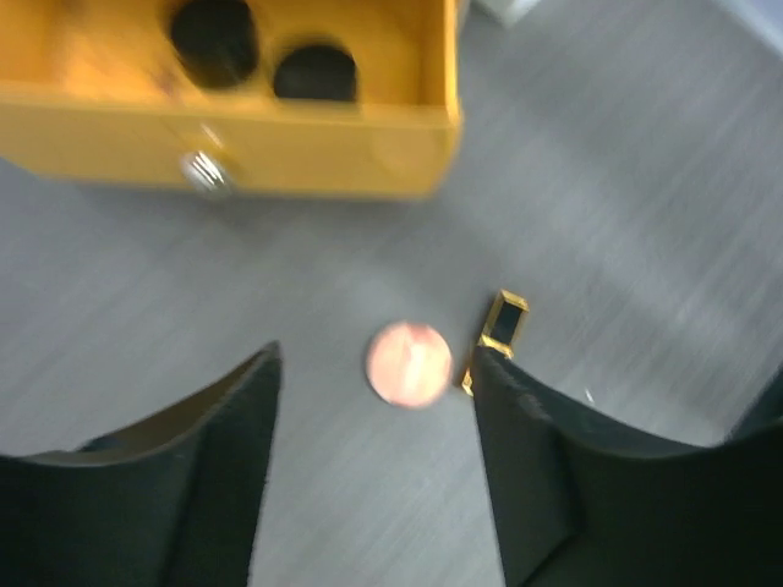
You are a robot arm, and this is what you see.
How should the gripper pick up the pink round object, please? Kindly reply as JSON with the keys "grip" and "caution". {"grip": "hold it by opposite sides of its rim", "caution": "squeeze gently and lift slowly, as it may be fragile"}
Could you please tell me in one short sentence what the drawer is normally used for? A drawer is normally used for storing things.
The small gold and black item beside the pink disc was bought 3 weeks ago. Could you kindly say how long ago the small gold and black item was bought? It was bought 3 weeks ago.
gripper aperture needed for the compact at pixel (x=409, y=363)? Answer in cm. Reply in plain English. 6.2cm or so.
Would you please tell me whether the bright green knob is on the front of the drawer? Yes, but the knob is silver.
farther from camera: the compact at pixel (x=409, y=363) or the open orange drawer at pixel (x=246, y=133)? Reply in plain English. the compact
